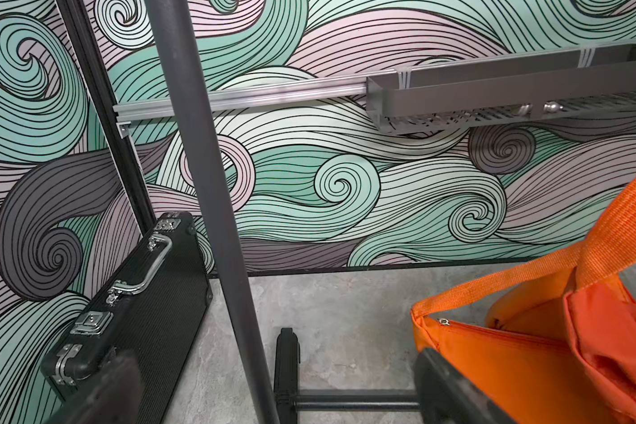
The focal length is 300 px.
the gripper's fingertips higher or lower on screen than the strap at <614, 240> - Lower.
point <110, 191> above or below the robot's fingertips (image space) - Above.
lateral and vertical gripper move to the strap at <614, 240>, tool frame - Right: 23.9 centimetres, then down: 3.9 centimetres.
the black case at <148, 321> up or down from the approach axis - Down.
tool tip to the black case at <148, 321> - 38.4 centimetres.
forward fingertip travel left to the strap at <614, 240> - 11.1 centimetres.
